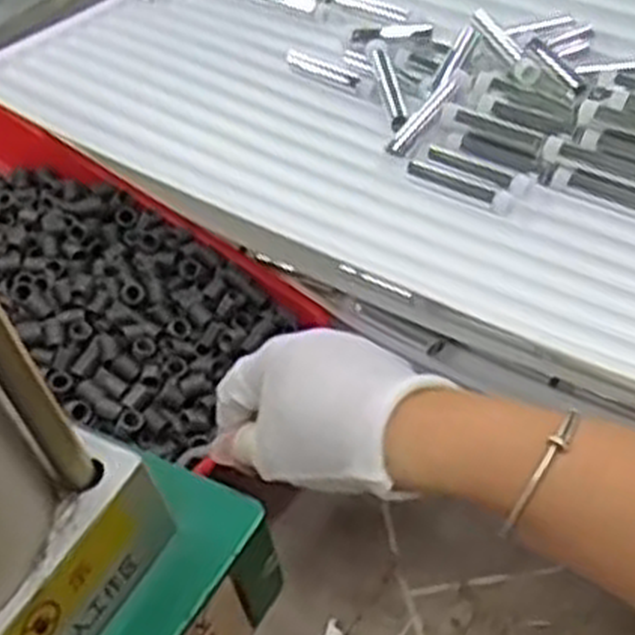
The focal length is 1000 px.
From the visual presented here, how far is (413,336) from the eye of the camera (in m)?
0.54

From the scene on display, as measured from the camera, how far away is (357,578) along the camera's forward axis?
49.8 cm

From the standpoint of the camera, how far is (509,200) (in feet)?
1.73

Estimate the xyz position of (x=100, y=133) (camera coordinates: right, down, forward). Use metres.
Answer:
(-0.122, -0.104, 0.594)

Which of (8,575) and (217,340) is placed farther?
(217,340)

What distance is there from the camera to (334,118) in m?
0.60

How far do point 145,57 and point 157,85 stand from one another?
34 mm

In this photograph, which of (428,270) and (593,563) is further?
(428,270)

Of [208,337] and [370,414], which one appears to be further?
[208,337]

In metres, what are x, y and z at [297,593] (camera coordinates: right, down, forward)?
(-0.010, 0.140, 0.503)

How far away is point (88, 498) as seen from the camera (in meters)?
0.20

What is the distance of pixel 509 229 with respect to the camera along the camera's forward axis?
0.51m

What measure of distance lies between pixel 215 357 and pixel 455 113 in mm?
192

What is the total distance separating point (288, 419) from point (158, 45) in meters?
0.33

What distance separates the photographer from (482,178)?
53.8cm

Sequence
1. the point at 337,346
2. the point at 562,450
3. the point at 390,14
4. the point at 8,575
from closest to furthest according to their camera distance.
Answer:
the point at 8,575 < the point at 562,450 < the point at 337,346 < the point at 390,14

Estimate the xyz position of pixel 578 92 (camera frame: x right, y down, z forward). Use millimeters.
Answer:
(145, -125, 552)

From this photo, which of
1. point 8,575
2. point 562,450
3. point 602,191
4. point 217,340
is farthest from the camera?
point 217,340

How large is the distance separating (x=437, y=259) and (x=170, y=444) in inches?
6.75

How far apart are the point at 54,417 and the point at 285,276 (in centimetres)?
40.0

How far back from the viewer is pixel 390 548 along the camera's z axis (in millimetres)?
506

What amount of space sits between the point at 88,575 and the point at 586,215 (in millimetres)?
377

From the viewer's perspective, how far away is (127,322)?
577mm
